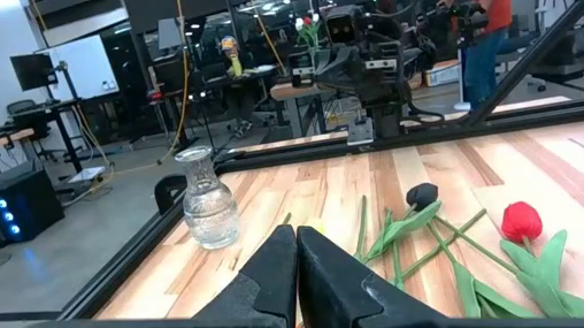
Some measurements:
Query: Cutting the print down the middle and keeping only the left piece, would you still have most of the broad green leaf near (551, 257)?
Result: no
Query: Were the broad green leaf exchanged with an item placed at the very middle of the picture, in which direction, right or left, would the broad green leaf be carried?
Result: left
